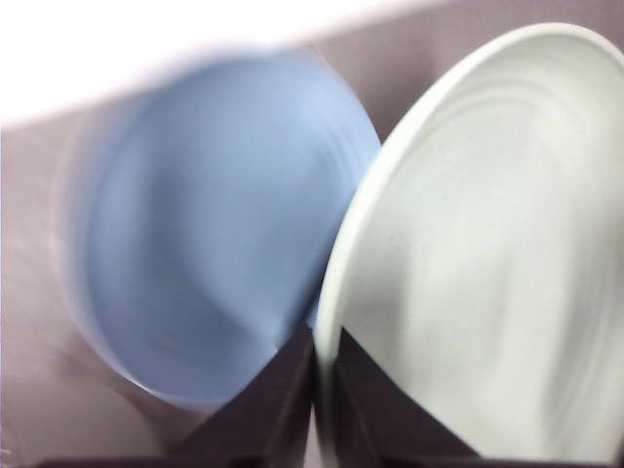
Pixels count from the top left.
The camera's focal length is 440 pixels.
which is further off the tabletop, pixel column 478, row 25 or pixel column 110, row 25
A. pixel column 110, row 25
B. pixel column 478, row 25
A
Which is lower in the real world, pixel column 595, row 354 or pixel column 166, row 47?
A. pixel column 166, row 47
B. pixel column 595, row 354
A
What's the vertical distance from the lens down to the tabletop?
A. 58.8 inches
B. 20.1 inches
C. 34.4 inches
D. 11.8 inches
D
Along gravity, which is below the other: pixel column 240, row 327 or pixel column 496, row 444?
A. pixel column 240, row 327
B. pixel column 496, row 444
A
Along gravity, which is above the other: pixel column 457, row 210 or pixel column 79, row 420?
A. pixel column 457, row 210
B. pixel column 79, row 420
A
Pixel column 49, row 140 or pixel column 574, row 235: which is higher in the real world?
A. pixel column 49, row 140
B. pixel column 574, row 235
B
